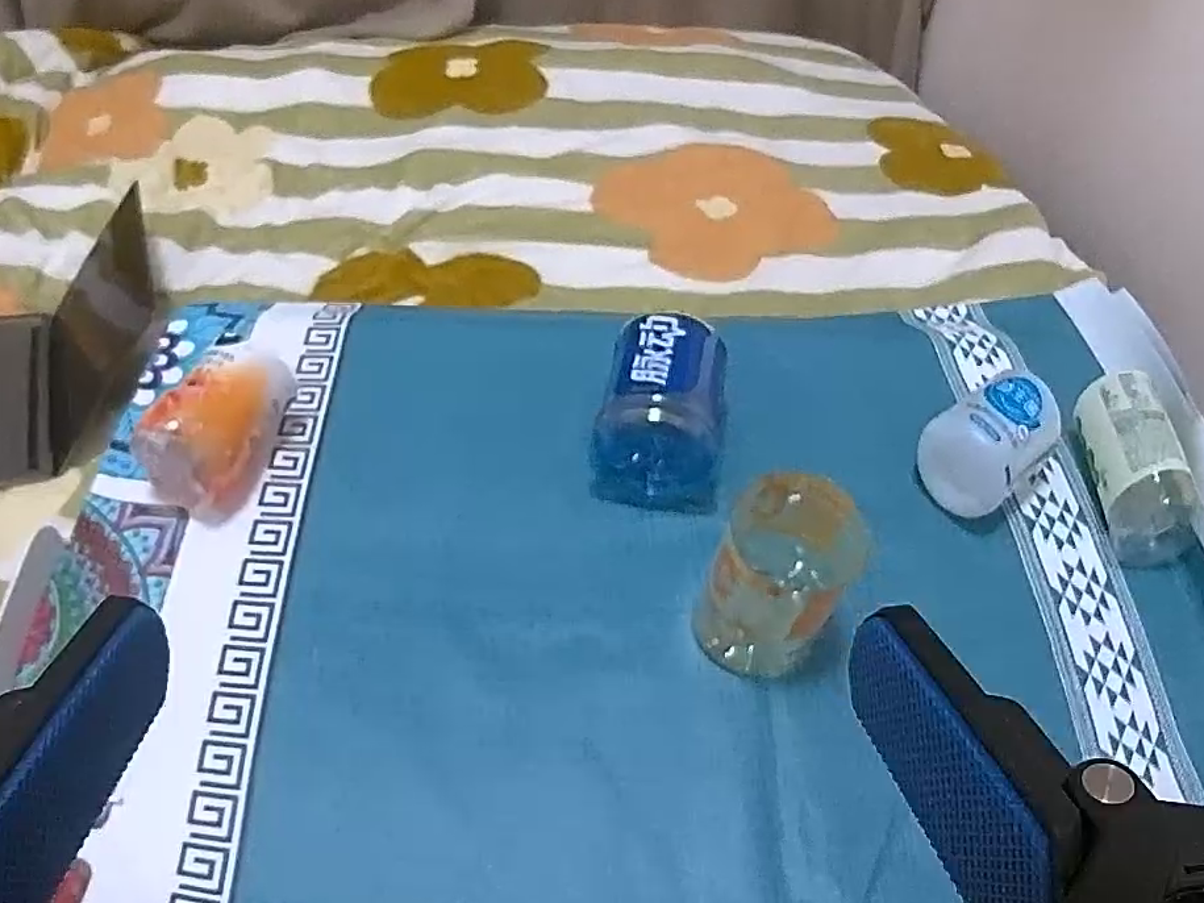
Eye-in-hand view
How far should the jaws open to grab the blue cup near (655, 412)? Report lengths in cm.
6.2 cm
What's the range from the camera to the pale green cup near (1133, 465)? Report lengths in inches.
13.9 in
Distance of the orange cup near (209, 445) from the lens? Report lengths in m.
0.383 m
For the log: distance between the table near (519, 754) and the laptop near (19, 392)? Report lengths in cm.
67.8 cm
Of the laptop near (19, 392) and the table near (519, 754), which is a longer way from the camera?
the laptop
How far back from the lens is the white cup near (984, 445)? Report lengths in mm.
362 mm
